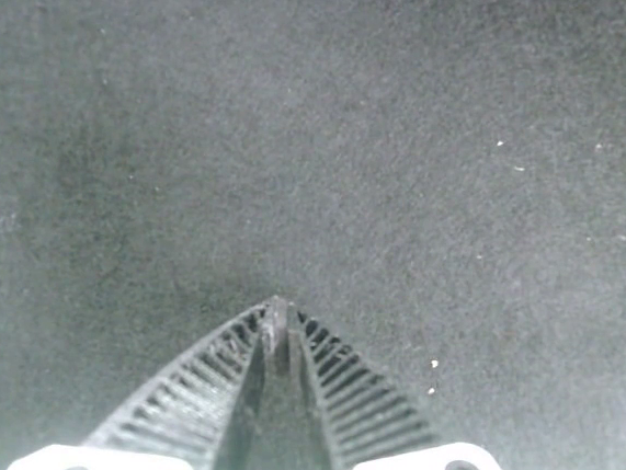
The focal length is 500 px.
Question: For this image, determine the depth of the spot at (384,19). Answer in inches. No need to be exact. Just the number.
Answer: 6

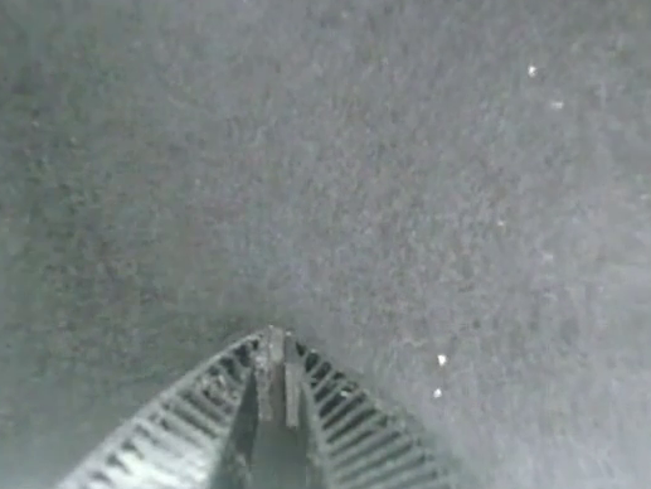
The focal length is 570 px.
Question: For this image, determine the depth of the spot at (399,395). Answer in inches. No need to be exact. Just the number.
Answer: 5

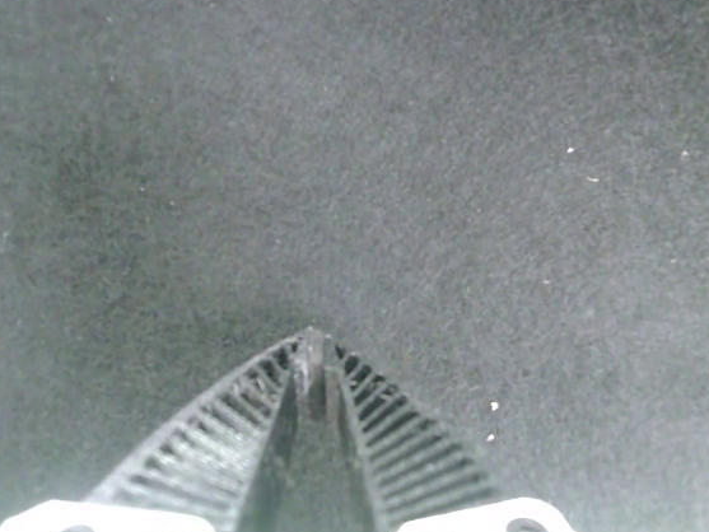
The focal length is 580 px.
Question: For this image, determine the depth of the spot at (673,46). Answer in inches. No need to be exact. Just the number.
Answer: 6

